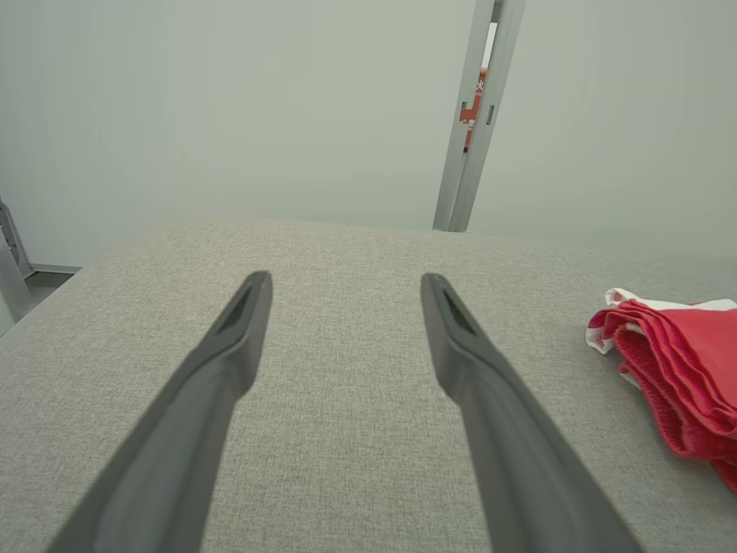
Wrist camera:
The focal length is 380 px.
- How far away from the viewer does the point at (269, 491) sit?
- 19.5 centimetres, roughly.
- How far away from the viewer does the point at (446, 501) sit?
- 20.5 centimetres, roughly.
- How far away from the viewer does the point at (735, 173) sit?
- 78.5 centimetres, roughly.
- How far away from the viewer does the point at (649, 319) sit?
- 26.2 centimetres, roughly.
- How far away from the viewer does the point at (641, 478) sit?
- 22.7 centimetres, roughly.
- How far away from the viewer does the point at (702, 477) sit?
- 23.2 centimetres, roughly.
